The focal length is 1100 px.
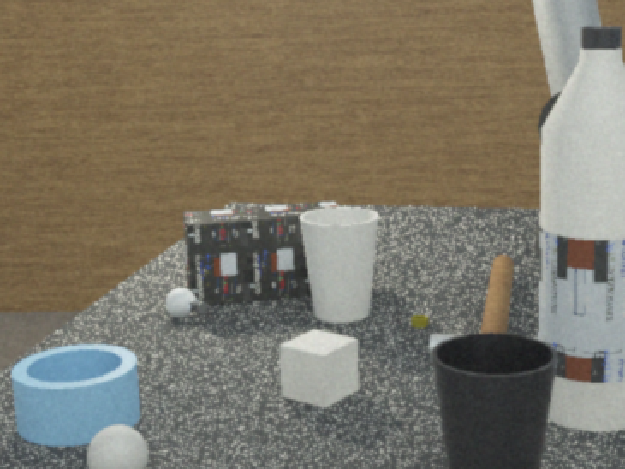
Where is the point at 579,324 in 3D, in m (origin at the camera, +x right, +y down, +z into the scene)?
(0.206, 0.069, 0.843)

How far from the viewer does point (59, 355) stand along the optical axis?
0.941 metres

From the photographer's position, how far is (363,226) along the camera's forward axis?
43.70 inches

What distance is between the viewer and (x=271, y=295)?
4.003 ft

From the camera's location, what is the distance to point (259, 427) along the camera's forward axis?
35.17 inches

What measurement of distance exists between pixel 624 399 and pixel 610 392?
0.046 ft

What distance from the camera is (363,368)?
100.9 centimetres

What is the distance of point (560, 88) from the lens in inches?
50.76

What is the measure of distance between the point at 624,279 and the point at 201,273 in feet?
1.687

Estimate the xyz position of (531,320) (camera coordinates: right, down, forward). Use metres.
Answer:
(0.224, 0.089, 1.121)

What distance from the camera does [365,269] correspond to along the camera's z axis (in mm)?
1129

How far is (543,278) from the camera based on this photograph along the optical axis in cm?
86.6

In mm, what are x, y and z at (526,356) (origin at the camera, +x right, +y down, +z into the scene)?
(150, 86, 771)

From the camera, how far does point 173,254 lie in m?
1.427
